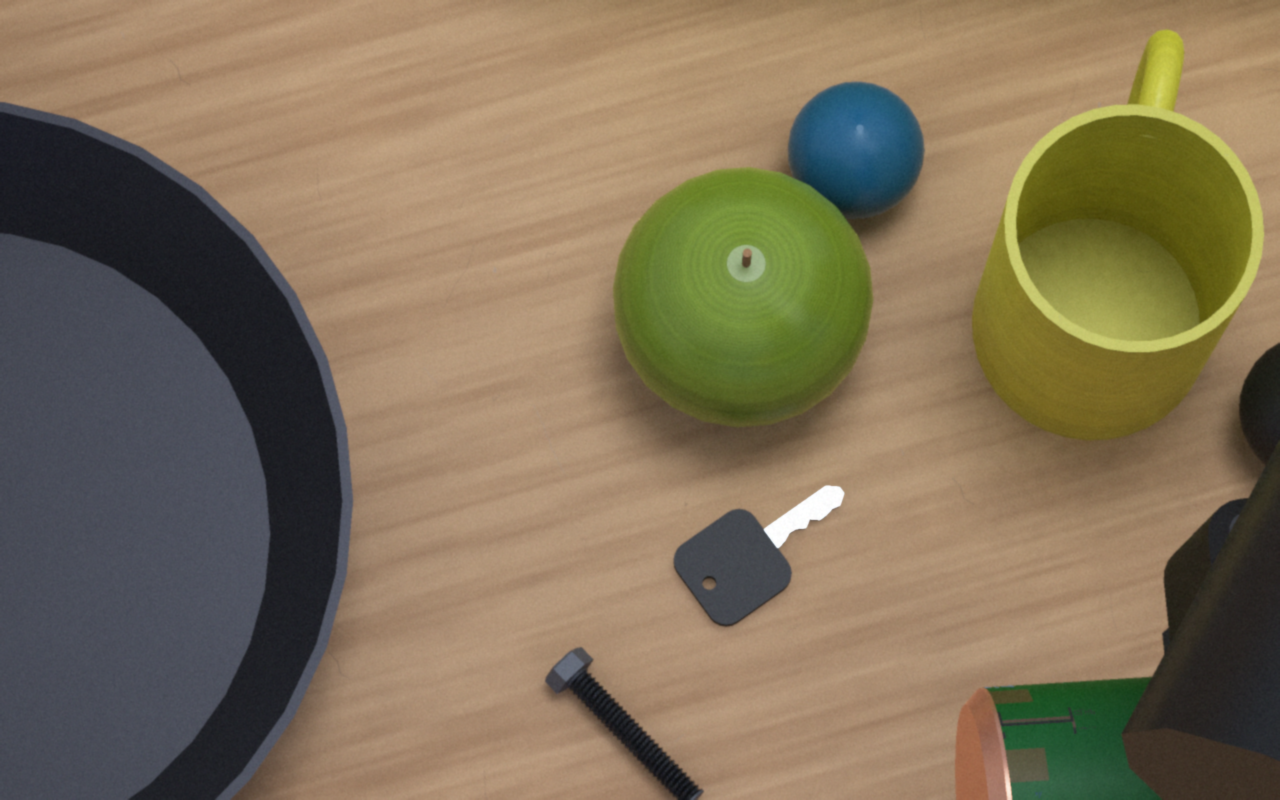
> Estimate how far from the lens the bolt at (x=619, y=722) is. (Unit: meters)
1.027m
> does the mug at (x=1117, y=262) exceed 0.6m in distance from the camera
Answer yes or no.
yes
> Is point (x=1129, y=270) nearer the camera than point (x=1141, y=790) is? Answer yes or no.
no
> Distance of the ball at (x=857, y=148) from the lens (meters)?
1.038m
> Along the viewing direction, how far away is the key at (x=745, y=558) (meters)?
1.044m
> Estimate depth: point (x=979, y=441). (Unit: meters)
1.057m
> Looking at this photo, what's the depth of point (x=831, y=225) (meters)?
1.013m
